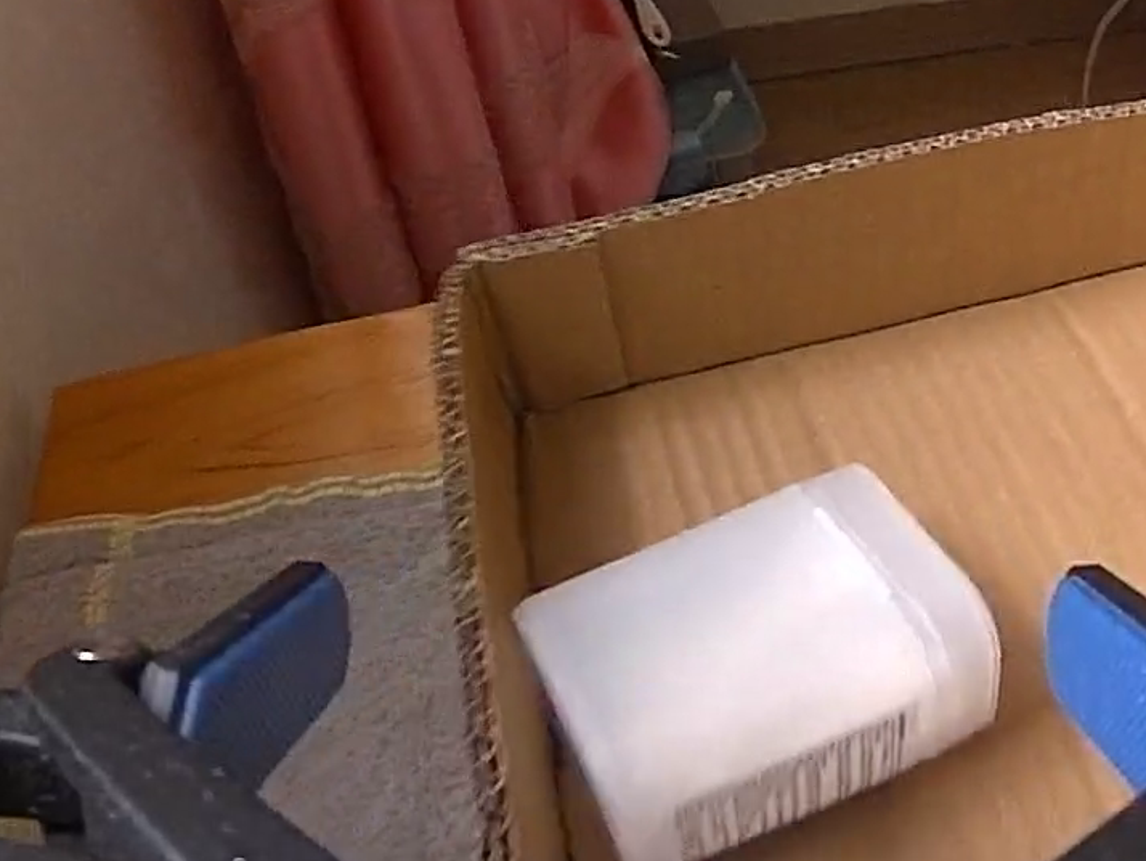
the white container aperture needed (metres): 0.085
estimated depth of the white container (metres): 0.224
